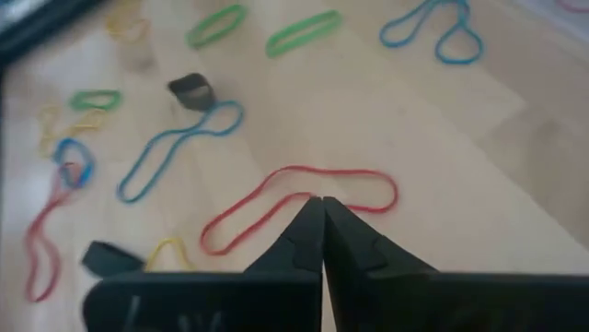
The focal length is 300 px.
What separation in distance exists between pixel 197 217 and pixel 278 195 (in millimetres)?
72

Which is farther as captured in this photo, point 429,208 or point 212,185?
point 212,185

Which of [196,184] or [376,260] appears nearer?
[376,260]

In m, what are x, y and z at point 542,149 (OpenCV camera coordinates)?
(0.161, -0.009, 0.189)

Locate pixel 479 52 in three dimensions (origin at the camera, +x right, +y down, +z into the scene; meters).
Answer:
(0.147, -0.087, 0.232)

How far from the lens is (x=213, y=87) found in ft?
1.00

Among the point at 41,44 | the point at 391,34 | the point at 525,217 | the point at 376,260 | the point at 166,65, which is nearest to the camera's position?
the point at 376,260

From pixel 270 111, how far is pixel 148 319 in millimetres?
244

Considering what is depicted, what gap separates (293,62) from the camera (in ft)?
0.94

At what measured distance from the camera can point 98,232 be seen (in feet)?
0.89

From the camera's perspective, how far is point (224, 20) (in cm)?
34.8

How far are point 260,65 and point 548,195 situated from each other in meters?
0.25

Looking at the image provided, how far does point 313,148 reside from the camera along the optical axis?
241mm

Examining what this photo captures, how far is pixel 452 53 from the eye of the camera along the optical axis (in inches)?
9.40

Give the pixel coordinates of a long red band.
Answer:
(291,197)

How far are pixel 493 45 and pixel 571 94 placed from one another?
0.209 ft

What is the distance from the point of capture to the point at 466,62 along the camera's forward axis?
23.1 centimetres

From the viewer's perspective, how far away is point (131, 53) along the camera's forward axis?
0.38 m
